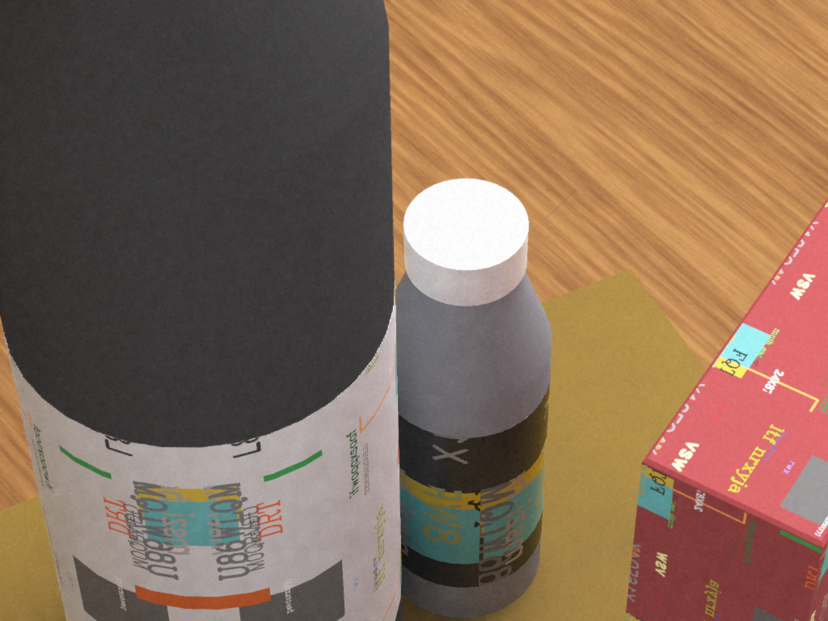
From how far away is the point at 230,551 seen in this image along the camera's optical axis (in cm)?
52.5

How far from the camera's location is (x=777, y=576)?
467mm

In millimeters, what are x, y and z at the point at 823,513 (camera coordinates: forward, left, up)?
(457, -80, -40)

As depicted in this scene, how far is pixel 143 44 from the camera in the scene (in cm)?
42.6

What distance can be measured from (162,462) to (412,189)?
3.612 feet

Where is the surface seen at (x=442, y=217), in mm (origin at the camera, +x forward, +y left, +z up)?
(563, -7, 22)

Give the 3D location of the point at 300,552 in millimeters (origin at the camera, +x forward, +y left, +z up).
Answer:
(535, 26, -55)

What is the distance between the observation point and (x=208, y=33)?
0.427 m

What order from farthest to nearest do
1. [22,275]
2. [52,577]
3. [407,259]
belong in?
[52,577], [407,259], [22,275]

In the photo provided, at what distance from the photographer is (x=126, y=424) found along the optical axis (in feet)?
1.614

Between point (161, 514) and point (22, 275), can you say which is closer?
point (22, 275)

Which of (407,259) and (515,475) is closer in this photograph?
(407,259)

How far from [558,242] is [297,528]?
1045 mm

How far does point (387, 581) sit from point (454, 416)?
4.4cm

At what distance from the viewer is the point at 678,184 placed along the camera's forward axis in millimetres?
1594

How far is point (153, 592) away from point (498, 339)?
4.11 inches

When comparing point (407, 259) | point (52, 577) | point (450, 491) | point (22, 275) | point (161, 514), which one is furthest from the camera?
point (52, 577)

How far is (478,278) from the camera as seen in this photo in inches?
21.82

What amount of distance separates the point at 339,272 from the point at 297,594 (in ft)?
0.336

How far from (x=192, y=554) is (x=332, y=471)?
37mm

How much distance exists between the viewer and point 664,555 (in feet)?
1.589

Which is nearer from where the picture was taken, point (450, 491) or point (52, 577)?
point (450, 491)

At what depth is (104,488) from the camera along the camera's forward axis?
20.24 inches
